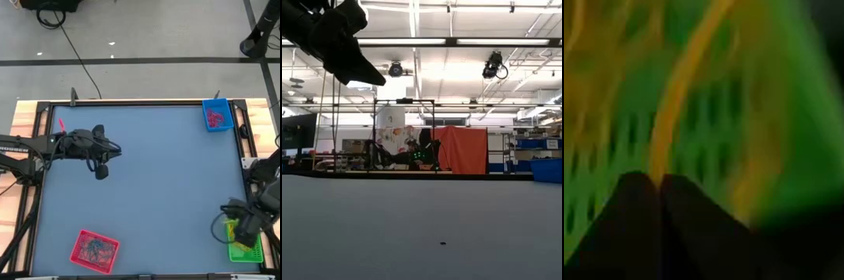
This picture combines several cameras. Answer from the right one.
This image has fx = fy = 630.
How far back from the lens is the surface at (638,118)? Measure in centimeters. Roughly 20.4 centimeters
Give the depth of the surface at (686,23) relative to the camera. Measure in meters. Roughly 0.186 meters
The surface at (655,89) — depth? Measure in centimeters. Roughly 19.9 centimeters
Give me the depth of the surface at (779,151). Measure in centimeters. Roughly 17.5 centimeters
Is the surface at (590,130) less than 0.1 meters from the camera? No
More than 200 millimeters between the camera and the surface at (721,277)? No
